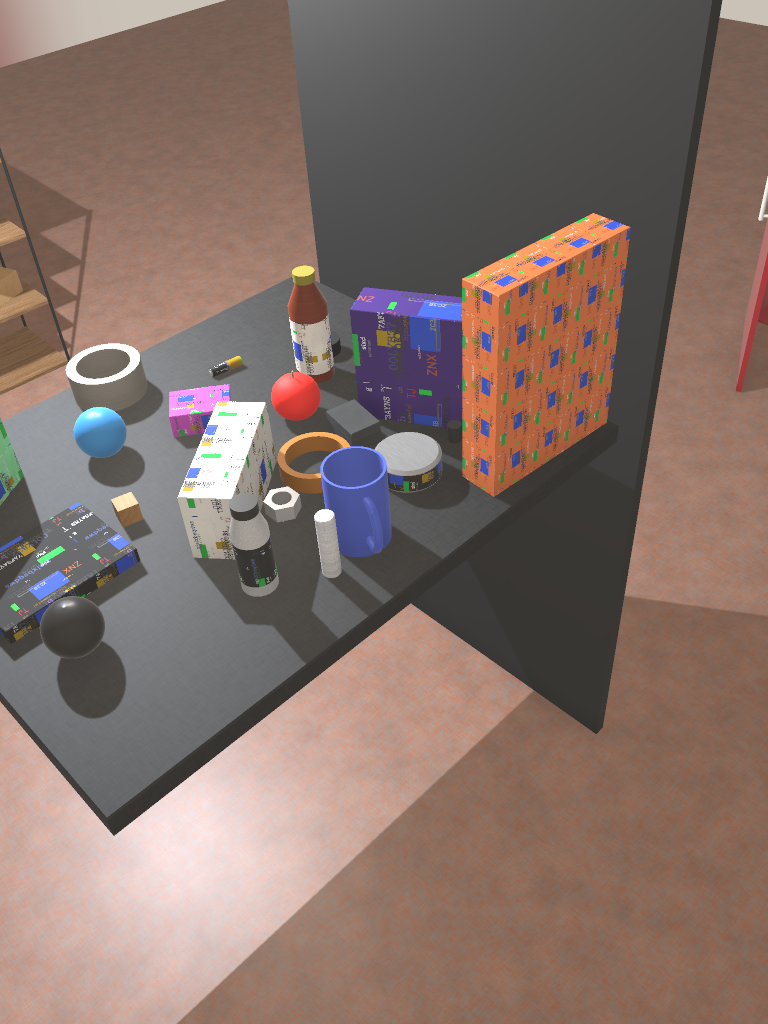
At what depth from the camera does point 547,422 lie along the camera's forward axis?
1152 mm

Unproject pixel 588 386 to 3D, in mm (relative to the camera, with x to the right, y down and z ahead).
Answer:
(253, -155, 1174)

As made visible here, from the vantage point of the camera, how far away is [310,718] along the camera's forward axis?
182.6 cm

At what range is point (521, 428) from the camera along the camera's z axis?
1.120 metres

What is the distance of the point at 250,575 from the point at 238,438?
0.178m

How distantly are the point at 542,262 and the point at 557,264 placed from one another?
1.6 cm

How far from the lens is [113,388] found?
1.313m

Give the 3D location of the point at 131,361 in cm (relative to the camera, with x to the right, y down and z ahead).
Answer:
(-35.6, -21.2, 134.0)

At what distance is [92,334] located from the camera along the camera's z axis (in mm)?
2930

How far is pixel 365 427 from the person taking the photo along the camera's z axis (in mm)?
1222

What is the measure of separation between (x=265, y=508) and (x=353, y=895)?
2.501ft

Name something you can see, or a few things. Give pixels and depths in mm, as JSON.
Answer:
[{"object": "block", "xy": [354, 424], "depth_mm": 1228}, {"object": "can", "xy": [411, 461], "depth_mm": 1160}]

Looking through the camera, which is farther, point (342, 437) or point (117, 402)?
point (117, 402)

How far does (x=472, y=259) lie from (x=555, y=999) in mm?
1102

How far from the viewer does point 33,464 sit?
1.257 m

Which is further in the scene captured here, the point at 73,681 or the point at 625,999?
the point at 625,999

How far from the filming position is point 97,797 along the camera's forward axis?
2.885 feet
